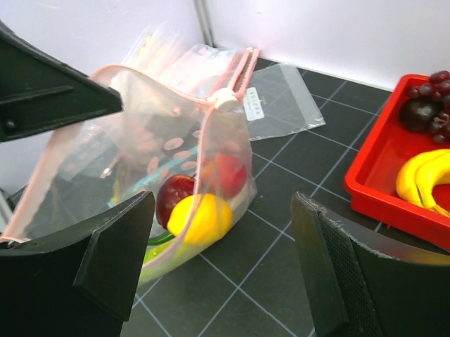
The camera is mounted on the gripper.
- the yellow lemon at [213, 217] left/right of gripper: Left
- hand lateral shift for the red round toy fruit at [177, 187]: Left: 6.0 cm
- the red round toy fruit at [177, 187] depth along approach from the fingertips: 12.7 cm
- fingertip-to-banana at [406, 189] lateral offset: Right: 25.6 cm
